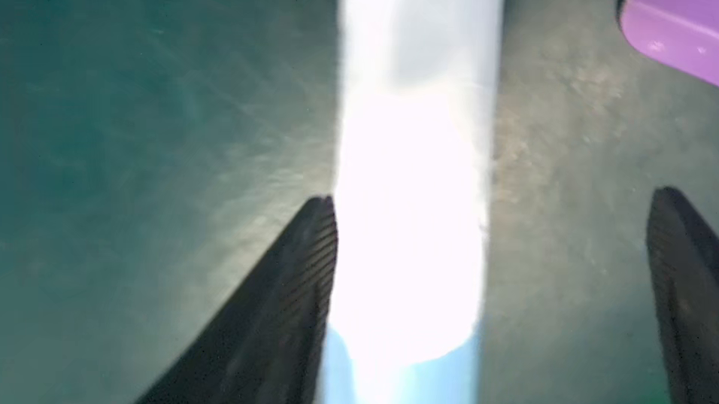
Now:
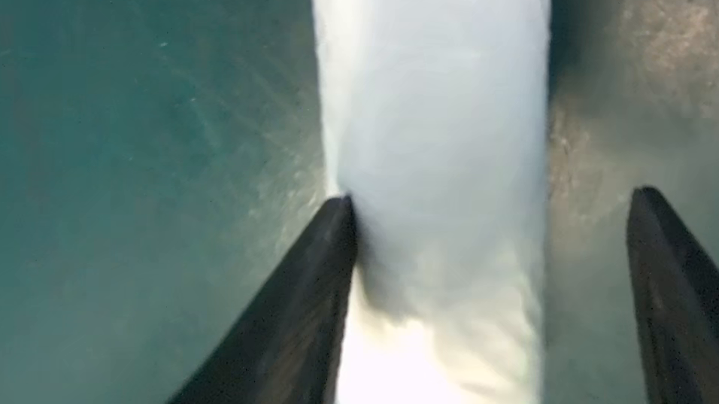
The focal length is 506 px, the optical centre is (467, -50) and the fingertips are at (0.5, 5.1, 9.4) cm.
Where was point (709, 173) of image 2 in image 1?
[586, 120]
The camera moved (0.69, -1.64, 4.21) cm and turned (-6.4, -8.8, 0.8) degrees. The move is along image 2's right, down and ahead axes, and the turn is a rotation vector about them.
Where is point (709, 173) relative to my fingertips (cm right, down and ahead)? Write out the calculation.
In image 1: (586, 120)
Lens distortion: small
Without the rotation = (586, 120) rotated by (6.4, 8.8, -0.8) degrees = (669, 64)
Disparity in y = 64 - 173 = -109 px
Pixels from centre = 64 - (-50) = 114 px
Depth = (focal length * move down - pixels from centre * move ahead) / disparity = (506 * (-1.64) - 114 * 4.21) / (-109) = (-829.84 - 479.94) / (-109) = -1309.78 / (-109) = 12.0 cm
Right of the camera ≈ 5.7 cm
Down from the camera ≈ 4.9 cm
From the fingertips = (right, down, depth) - fingertips = (5.7, 4.9, 12.0) - (0.5, 5.1, 9.4) = (5.2, -0.2, 2.6) cm
Would closing now pinch that exact spot? no
